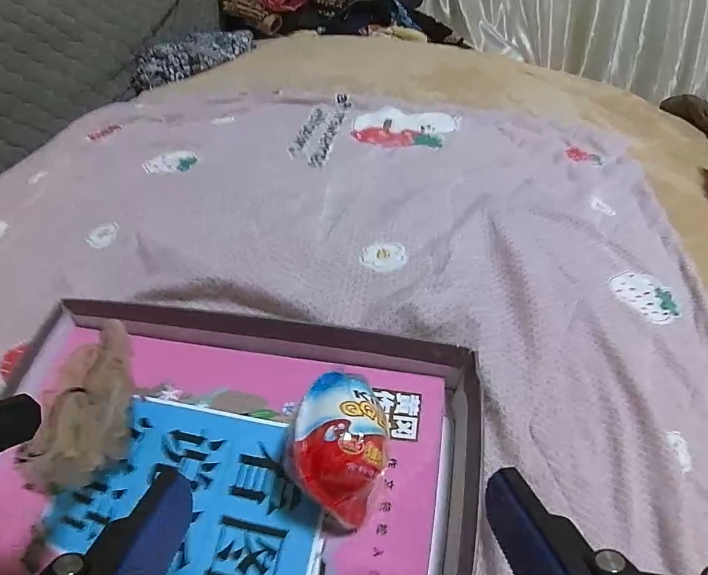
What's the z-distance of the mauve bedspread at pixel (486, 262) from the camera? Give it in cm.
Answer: 33.1 cm or so.
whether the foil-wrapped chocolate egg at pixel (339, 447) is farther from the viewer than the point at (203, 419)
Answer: nope
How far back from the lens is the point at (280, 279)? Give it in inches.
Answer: It's about 12.5 in away.
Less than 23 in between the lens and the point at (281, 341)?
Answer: yep
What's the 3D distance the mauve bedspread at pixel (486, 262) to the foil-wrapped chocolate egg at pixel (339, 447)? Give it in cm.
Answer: Close to 21.1 cm.
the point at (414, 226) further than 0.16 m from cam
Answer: yep
